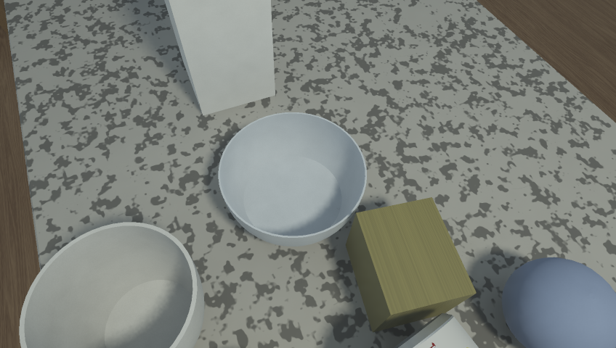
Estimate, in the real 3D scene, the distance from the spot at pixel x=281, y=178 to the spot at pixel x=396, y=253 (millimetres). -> 128
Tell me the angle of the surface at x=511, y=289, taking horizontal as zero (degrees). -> 82
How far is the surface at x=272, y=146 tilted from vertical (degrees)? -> 25
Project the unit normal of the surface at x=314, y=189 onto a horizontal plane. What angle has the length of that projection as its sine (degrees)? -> 0
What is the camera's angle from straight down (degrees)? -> 32
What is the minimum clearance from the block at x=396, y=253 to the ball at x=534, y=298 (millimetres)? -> 31
